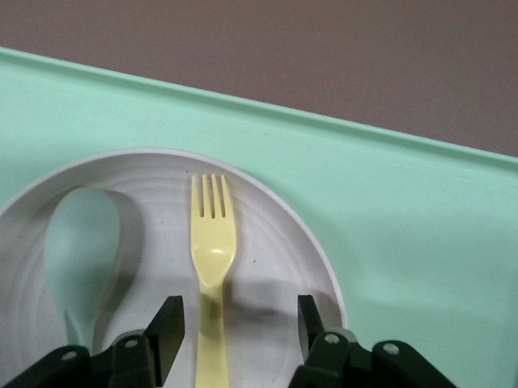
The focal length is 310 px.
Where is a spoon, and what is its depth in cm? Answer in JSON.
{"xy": [81, 251], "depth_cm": 15.0}
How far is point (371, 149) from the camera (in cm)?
18.3
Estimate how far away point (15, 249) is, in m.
0.157
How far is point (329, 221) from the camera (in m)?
0.183
